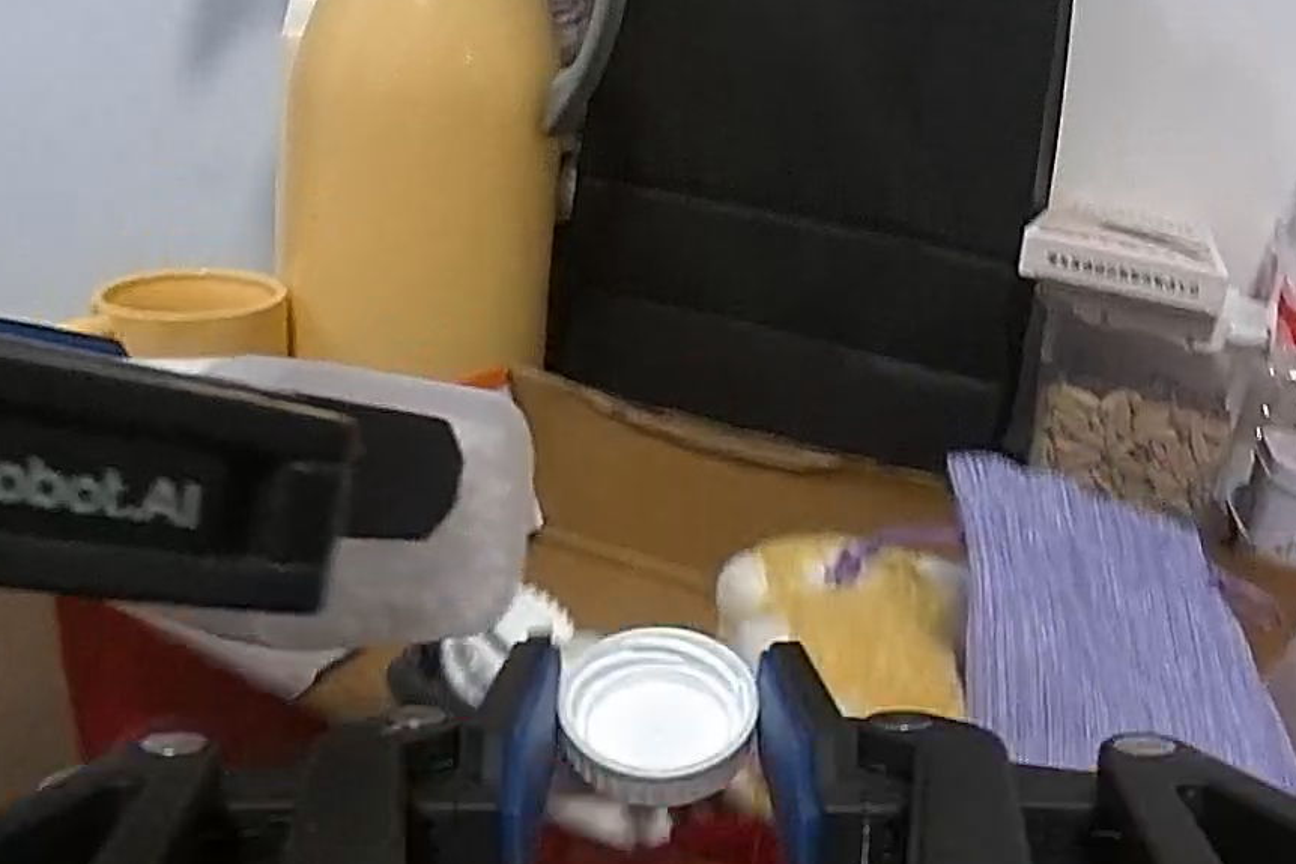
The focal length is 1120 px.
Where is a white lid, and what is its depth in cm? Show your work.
Position in the image: (657, 711)
Opposite edges: (657, 627), (657, 813)
Size in the image = 813 - 627 = 186 px
Real size: about 2.1 cm
Distance = focal length * real size / size in the image = 1120 * 2.1 / 186 = 12.6 cm
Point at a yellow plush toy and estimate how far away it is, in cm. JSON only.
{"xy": [859, 624], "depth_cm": 24.9}
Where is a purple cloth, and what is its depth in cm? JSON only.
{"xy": [1107, 631], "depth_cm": 25.7}
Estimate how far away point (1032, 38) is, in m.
0.495
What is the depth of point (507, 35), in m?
0.495
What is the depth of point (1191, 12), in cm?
55.9
